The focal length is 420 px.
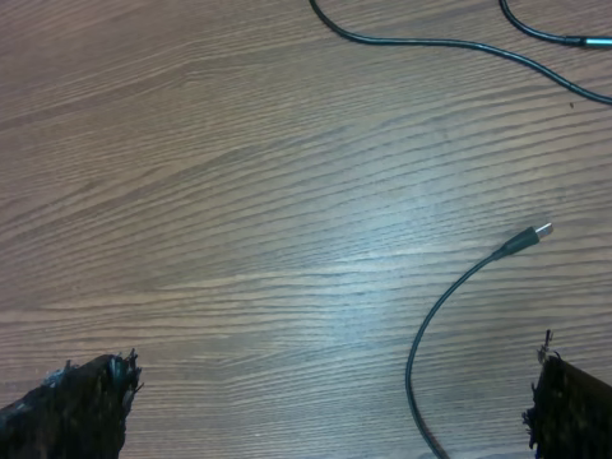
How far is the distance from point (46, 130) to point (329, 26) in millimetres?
328

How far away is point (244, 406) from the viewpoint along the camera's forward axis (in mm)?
375

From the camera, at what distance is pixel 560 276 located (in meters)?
0.310

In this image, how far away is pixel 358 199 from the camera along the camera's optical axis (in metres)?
0.364

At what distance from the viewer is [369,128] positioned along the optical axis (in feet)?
1.206

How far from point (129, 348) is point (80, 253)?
113 mm

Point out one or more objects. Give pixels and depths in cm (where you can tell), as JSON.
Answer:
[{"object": "silver-tipped plug", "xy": [539, 232], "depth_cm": 31.6}, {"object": "cable", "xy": [421, 332]}]

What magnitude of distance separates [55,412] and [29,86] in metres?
0.527

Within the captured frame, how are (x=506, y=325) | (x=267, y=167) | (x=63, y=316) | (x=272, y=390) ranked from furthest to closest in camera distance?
(x=63, y=316) → (x=267, y=167) → (x=272, y=390) → (x=506, y=325)

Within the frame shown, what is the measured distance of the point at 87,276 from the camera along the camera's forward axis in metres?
0.436

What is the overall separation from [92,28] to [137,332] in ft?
1.090

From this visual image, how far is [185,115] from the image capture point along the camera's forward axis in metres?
0.423

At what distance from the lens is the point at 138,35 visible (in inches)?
17.75

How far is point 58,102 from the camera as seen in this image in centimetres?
47.2

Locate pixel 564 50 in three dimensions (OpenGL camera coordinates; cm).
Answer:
(21.5, 15.0, -32.6)

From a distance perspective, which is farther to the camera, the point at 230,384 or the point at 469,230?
the point at 230,384

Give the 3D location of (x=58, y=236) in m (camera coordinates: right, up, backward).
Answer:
(-0.258, -0.007, -0.452)

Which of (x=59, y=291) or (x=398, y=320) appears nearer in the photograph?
(x=398, y=320)
